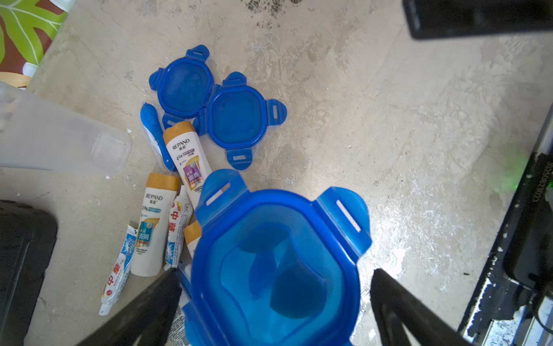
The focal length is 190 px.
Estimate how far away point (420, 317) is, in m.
0.066
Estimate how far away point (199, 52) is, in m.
0.287
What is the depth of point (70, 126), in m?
0.212
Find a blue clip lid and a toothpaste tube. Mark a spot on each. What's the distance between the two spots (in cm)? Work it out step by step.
Blue clip lid: at (275, 291), depth ≈ 9.8 cm
Toothpaste tube: at (121, 268), depth ≈ 25.3 cm
Difference in the image plane ≈ 20.9 cm
Depth difference = 25.3 - 9.8 = 15.5 cm
Straight-line distance = √(difference in the image plane² + depth difference²) = √(20.9² + 15.5²) = 26.0 cm
